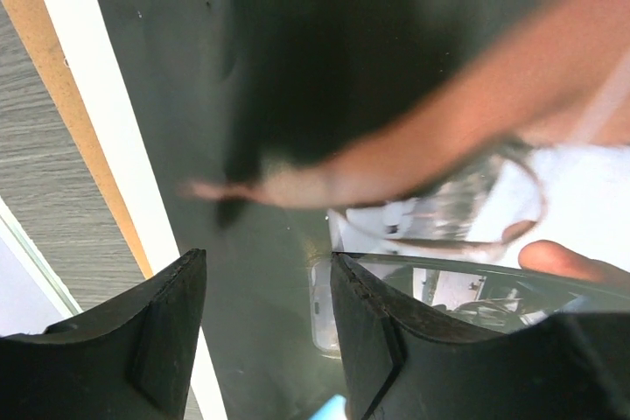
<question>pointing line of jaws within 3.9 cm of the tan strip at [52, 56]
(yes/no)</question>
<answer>No</answer>
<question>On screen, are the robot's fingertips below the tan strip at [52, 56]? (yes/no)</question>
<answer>Yes</answer>
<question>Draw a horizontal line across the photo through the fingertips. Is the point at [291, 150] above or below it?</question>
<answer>Above</answer>
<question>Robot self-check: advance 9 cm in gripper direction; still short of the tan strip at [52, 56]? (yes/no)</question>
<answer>No</answer>
